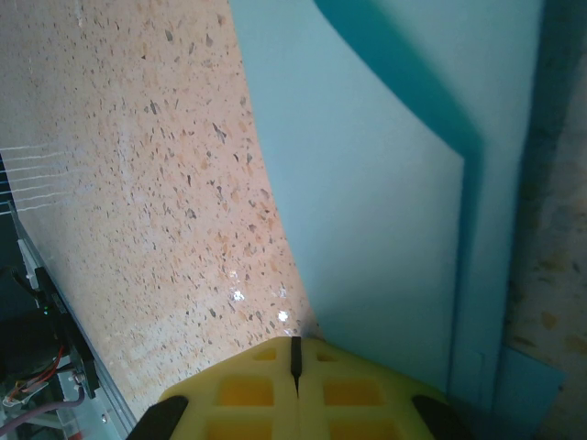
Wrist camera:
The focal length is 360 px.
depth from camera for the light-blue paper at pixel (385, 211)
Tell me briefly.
Looking through the camera, the light-blue paper at pixel (385, 211) is about 6.2 cm away.
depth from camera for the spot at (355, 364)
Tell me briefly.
Looking through the camera, the spot at (355, 364) is about 7.4 cm away.
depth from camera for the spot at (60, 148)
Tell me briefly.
Looking through the camera, the spot at (60, 148) is about 23.9 cm away.
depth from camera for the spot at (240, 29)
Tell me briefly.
Looking through the camera, the spot at (240, 29) is about 7.8 cm away.
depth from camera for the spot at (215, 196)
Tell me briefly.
Looking through the camera, the spot at (215, 196) is about 10.7 cm away.
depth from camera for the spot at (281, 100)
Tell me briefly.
Looking through the camera, the spot at (281, 100) is about 7.4 cm away.
